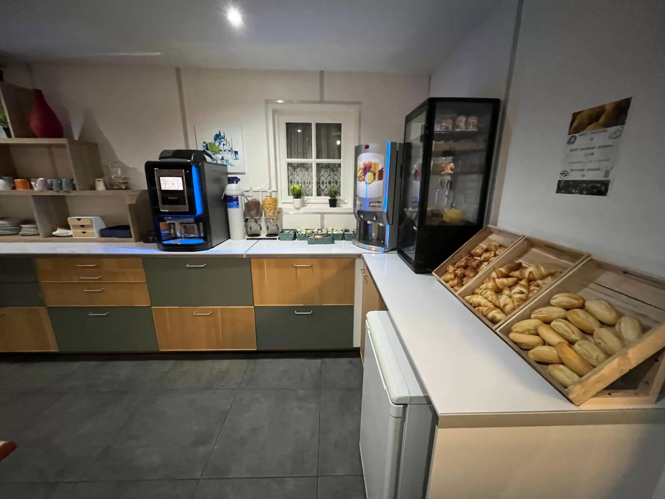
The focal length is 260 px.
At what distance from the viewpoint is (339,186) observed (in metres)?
2.56

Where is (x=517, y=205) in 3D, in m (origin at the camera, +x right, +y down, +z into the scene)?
(0.92, -0.22, 1.31)

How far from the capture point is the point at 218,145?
2324 mm

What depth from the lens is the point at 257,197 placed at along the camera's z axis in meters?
2.47

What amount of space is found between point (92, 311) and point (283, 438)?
67.8 inches

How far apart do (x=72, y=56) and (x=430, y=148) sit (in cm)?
270

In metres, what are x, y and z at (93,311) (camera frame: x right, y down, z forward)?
(-1.80, 0.47, 2.00)

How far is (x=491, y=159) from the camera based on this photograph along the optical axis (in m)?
1.46

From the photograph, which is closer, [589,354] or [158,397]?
[589,354]

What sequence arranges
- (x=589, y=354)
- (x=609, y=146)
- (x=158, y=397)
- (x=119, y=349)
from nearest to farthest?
(x=589, y=354)
(x=609, y=146)
(x=158, y=397)
(x=119, y=349)

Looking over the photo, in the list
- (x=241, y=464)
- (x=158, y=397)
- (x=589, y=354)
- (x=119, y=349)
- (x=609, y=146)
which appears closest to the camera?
(x=589, y=354)

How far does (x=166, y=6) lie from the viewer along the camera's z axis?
54.1 inches

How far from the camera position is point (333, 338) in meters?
2.12

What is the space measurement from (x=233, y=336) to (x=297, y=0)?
2160 millimetres

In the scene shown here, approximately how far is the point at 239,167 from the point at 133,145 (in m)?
0.90

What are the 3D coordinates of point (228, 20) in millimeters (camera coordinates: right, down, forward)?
(-589, -1299, 1501)

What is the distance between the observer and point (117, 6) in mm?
1375

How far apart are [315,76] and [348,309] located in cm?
195

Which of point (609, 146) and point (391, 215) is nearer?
point (609, 146)

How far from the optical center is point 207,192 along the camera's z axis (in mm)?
1940

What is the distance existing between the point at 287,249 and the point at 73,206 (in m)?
2.03

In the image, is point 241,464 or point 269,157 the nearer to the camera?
point 241,464

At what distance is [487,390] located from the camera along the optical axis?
0.71m
